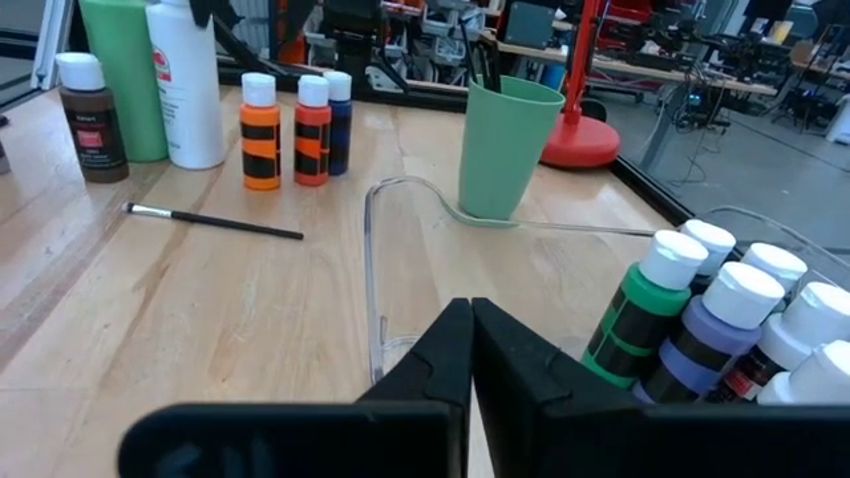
Express, in the camera's frame, the shift needed to bring the green cup at (x=511, y=117) to the location of the bigger white bottle at (x=183, y=41): left/right, up/down, forward/back.
[A] right 26.6 cm, then down 5.7 cm, then back 1.7 cm
[B] right 26.6 cm, then up 5.7 cm, then back 1.7 cm
[C] left 26.6 cm, then up 5.7 cm, then back 1.7 cm
[D] left 26.6 cm, then down 5.7 cm, then back 1.7 cm
-> C
For a robot that picked up the green cup, which way would it carry it to reach the brown bottle at (x=84, y=92), left or right in the frame?
[A] left
[B] right
-> A
To reach the brown bottle at (x=84, y=92), which way would the purple bottle at (x=719, y=333) need to slide across the image, right or left?
[A] right
[B] left
-> B
With respect to the camera, is the purple bottle at (x=719, y=333) moved farther or closer when it's brought to the brown bottle at (x=84, y=92)?
[A] closer
[B] farther
-> B
From what you can see, is the green cup too wide to fit between fingers opened to 20 cm?
[A] Yes
[B] No
-> B
